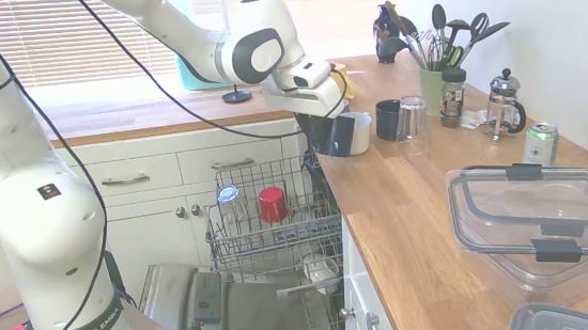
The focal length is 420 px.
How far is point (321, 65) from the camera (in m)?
0.80
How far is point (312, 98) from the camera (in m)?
0.82
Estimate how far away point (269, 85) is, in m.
0.88
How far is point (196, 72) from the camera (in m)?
0.78
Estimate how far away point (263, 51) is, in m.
0.71
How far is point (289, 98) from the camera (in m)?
0.87
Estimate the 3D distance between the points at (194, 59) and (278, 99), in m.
0.21
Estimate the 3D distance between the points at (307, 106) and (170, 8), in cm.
31.0
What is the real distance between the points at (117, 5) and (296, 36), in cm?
31.8
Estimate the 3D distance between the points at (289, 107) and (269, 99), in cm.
5.6
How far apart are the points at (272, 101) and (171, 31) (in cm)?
27.5
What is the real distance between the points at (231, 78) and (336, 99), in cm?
20.4
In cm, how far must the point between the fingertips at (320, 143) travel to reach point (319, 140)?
2.8
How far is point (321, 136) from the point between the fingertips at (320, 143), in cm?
3.1
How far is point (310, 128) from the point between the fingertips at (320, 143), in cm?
4.5
